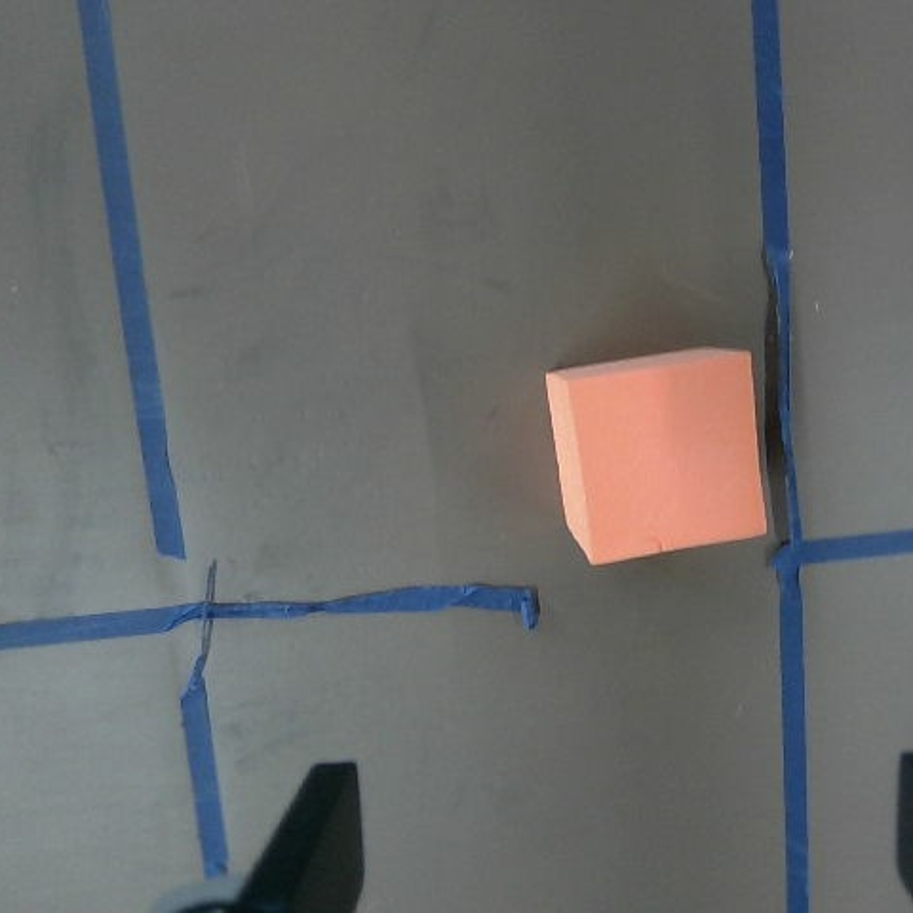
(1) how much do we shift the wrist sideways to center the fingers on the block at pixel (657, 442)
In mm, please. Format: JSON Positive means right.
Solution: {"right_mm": 19}
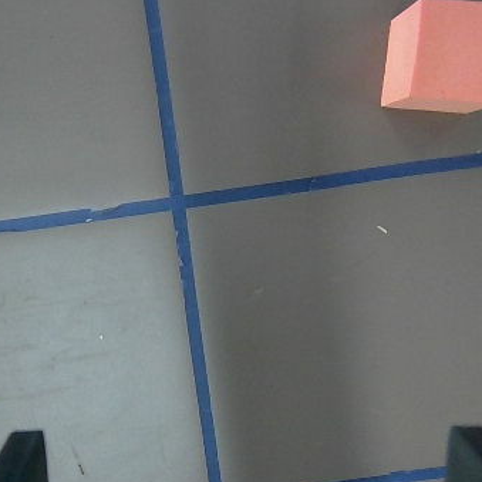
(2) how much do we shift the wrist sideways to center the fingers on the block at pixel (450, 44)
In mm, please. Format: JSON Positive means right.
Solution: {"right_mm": 140}
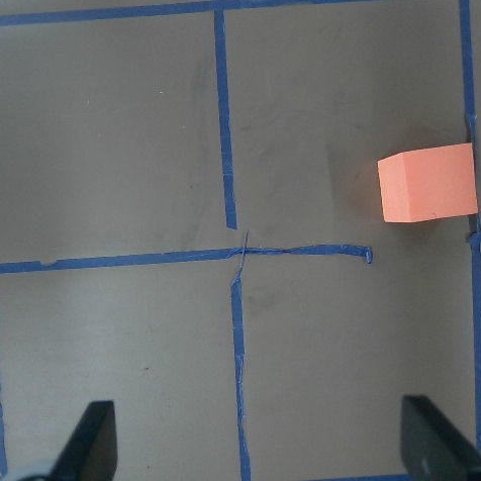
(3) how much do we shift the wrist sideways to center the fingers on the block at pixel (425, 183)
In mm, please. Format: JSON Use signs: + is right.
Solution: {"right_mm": 159}
